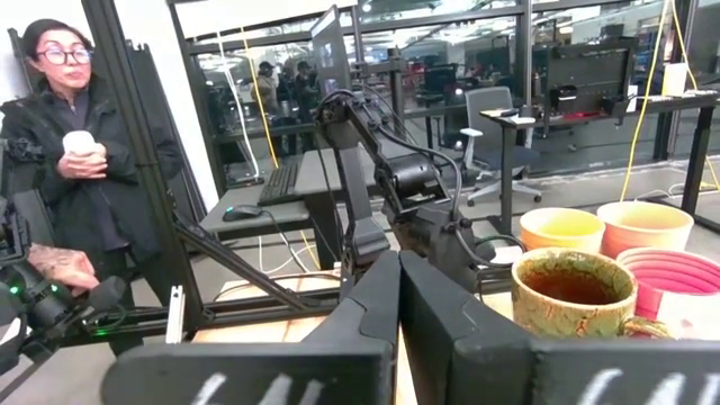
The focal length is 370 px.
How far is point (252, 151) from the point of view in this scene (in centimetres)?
359.3

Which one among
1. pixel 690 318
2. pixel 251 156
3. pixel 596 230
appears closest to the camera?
pixel 690 318

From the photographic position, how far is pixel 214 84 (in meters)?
3.433

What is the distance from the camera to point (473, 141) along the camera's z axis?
335.6cm

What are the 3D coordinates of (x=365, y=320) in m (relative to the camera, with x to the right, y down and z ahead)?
(0.000, 0.021, 0.064)

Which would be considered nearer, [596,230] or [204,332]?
[596,230]

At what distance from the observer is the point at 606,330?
0.289 metres

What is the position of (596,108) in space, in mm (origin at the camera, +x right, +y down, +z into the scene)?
(1366, -564, 2151)

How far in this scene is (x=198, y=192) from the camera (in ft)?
11.295

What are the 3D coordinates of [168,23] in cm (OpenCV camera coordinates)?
(-174.0, -157.7, 315.9)

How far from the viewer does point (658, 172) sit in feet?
11.775

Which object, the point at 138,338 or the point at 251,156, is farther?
the point at 251,156

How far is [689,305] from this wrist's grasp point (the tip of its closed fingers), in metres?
0.323

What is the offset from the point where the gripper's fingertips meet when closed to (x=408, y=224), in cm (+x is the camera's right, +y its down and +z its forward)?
(4.6, 1.0, 38.3)

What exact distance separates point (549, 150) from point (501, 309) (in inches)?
133.98

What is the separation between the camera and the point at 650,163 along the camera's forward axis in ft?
12.318

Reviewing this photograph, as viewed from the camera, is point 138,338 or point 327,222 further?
point 327,222

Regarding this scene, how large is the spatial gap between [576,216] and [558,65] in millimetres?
2032

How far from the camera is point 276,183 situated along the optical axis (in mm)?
1471

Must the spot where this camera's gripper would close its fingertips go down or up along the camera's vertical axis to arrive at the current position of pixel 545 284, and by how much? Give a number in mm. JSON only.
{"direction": "down", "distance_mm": 63}

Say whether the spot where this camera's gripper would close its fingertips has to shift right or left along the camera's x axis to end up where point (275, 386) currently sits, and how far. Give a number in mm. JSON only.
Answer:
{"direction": "left", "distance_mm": 20}

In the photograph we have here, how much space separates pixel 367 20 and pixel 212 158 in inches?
78.19

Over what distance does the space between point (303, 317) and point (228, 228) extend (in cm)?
52.1

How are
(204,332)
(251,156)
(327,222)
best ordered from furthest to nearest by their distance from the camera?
(251,156) → (327,222) → (204,332)

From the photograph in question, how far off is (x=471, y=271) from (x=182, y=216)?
540 mm

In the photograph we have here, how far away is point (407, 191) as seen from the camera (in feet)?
1.611

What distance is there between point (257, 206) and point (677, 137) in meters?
4.258
